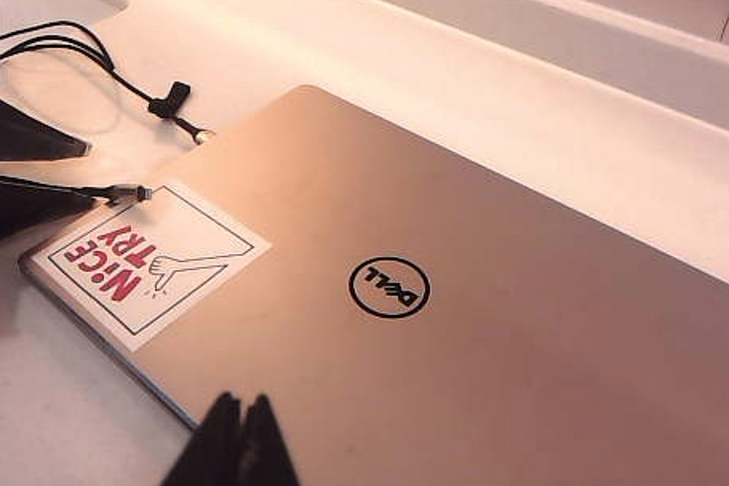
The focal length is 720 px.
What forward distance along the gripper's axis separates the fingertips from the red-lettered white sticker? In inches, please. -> 9.0 inches
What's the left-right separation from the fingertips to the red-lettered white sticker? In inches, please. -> Left 3.3 inches
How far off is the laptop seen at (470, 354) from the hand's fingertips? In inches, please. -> 10.1 inches
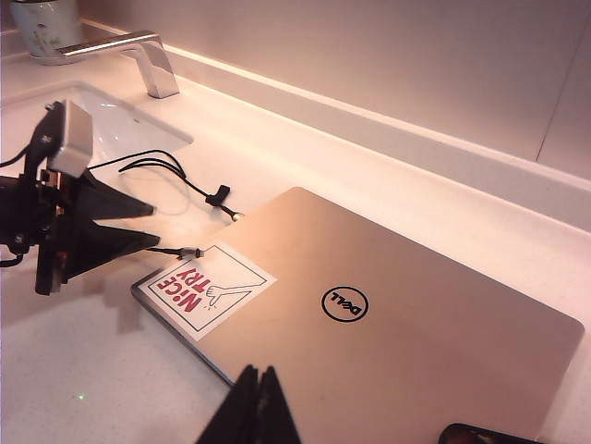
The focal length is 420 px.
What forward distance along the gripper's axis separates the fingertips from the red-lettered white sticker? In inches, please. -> 8.9 inches
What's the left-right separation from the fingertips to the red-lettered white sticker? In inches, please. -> Left 3.3 inches
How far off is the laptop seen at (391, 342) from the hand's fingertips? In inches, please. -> 10.1 inches
